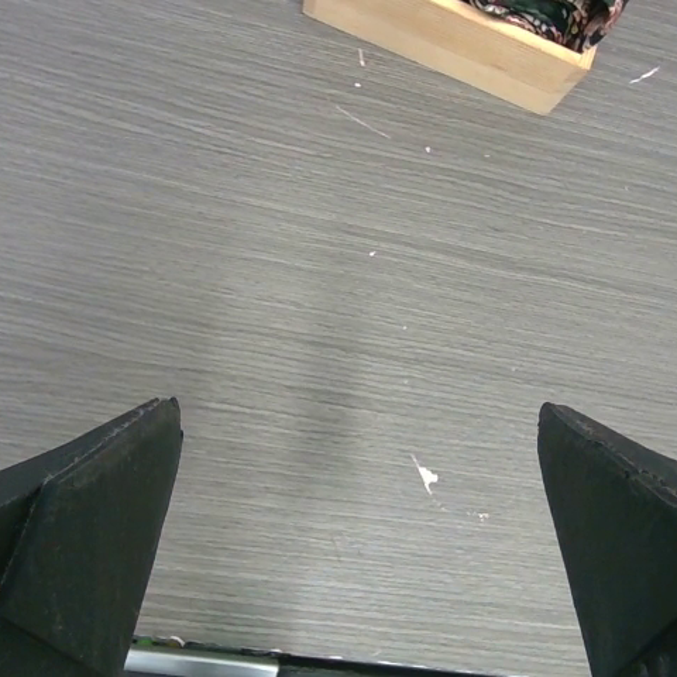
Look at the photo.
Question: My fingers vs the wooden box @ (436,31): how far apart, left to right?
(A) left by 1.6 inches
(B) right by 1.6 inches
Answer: (B) right by 1.6 inches

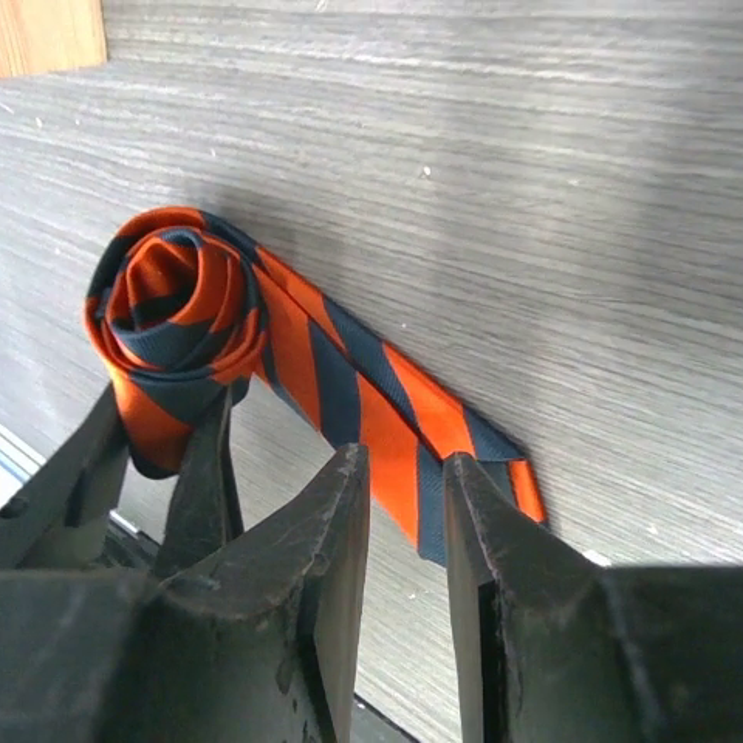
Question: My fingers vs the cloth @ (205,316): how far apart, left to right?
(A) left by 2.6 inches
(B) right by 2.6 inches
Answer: (A) left by 2.6 inches

